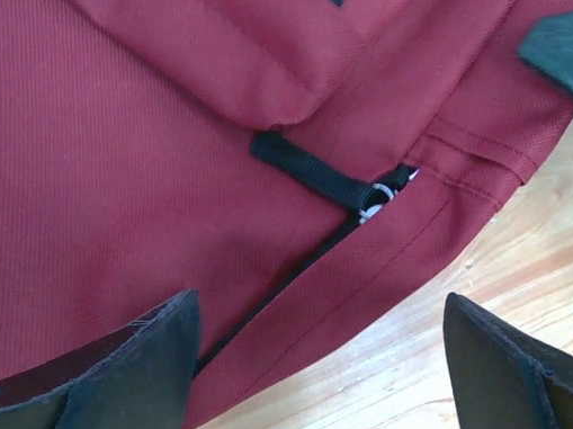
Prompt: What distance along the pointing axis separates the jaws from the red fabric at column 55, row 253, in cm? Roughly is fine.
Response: 4 cm

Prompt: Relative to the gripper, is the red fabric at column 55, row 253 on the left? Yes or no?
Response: Yes

